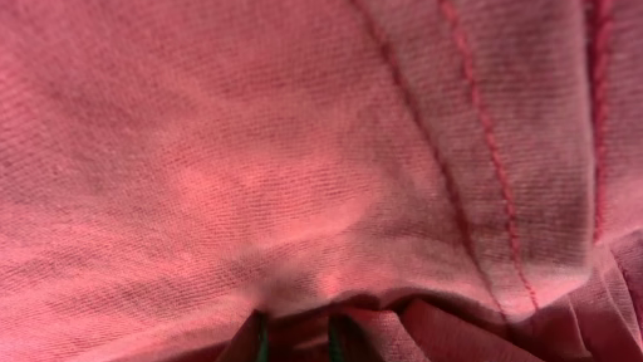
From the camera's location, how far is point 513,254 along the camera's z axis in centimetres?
8.2

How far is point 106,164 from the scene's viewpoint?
59 millimetres

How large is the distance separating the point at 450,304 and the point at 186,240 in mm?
62

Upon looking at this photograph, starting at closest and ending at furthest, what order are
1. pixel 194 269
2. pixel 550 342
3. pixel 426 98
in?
pixel 426 98, pixel 194 269, pixel 550 342

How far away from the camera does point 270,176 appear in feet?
0.22

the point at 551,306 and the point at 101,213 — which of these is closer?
the point at 101,213

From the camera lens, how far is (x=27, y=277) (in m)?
0.07

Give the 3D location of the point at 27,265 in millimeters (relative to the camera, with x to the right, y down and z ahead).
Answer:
(-53, 15, 71)

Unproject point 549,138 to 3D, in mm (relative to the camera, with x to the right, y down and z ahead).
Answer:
(35, -6, 63)

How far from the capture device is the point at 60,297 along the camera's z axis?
3.15 inches

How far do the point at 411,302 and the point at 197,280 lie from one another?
0.05 meters

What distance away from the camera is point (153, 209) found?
6.7 centimetres

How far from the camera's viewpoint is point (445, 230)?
3.11 inches

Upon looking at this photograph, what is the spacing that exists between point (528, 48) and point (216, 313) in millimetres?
79

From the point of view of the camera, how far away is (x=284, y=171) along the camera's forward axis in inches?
2.57

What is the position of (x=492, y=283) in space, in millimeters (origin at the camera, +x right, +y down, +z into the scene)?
(37, 22, 88)

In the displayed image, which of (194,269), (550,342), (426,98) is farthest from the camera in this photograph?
(550,342)

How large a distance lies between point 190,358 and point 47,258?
5.2cm

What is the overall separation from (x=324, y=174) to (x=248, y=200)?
0.046 ft

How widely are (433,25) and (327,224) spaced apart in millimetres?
38

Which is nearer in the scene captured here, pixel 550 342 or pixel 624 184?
pixel 624 184

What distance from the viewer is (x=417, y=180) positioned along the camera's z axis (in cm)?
7.0

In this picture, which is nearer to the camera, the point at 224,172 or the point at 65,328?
the point at 224,172
